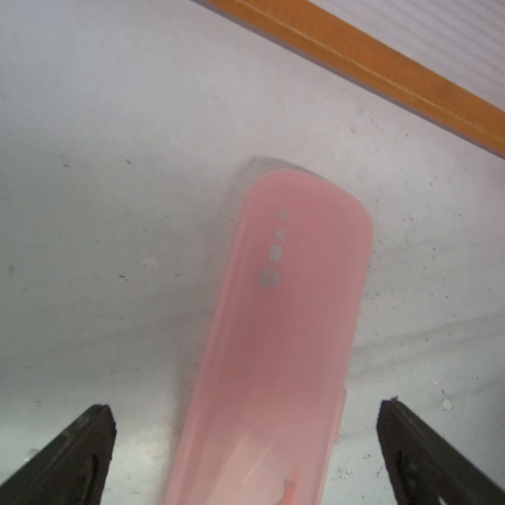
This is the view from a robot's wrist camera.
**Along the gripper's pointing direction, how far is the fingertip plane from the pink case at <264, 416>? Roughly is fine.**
3 cm.

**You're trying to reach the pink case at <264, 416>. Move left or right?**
Right.

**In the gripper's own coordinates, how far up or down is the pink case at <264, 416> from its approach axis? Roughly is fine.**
Down by 5 cm.

